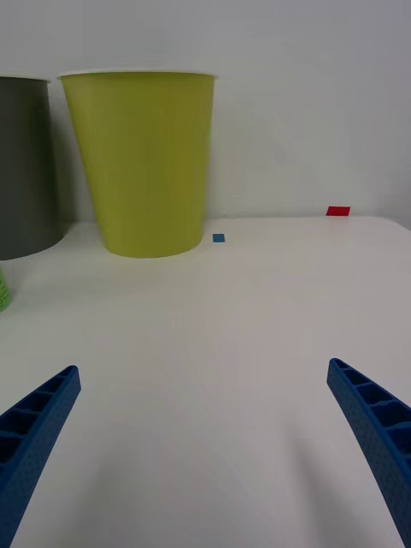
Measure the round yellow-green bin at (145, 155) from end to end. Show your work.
True size: about 22.6 cm
Endpoints: (137, 72), (137, 257)
Size in the image = 257 - 72 = 185 px
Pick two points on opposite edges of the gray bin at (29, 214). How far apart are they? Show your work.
True size: about 22.8 cm
Endpoints: (31, 79), (31, 253)
Size in the image = 253 - 79 = 174 px
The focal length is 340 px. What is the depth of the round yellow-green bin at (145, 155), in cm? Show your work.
Distance from the camera = focal length * true size / size in the image = 340 * 22.6 / 185 = 41.5 cm
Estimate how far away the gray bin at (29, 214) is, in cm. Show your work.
Distance from the camera = focal length * true size / size in the image = 340 * 22.8 / 174 = 44.6 cm
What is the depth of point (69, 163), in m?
0.579
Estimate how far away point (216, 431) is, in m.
0.225
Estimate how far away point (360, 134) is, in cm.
58.5
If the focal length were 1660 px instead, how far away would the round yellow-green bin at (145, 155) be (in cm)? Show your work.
Distance from the camera = focal length * true size / size in the image = 1660 * 22.6 / 185 = 202.8 cm
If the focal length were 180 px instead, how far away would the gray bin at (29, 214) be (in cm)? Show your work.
Distance from the camera = focal length * true size / size in the image = 180 * 22.8 / 174 = 23.6 cm
